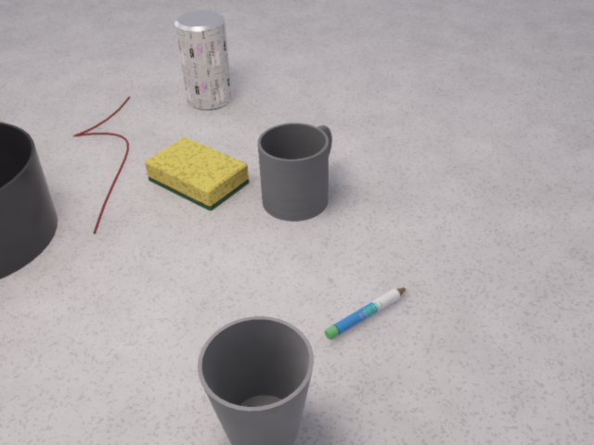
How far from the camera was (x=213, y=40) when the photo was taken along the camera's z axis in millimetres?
807

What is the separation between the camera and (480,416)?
1.591 feet

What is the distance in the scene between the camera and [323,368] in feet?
1.721

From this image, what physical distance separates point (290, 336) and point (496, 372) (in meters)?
0.187

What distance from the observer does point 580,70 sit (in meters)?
0.934

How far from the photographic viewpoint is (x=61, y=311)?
0.583 m

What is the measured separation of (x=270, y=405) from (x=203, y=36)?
0.547 meters

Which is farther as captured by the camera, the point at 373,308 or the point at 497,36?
the point at 497,36

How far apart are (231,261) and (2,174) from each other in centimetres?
30.5

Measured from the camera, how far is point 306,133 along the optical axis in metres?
0.686

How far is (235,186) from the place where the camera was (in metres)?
0.712

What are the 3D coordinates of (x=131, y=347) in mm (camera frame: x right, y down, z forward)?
(-148, 111, 548)

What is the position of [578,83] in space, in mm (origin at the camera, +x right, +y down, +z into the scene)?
(414, -204, 903)

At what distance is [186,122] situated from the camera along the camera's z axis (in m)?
0.847

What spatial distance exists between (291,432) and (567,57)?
795 millimetres

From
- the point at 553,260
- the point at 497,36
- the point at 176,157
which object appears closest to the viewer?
the point at 553,260

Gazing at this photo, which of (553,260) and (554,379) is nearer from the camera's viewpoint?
(554,379)
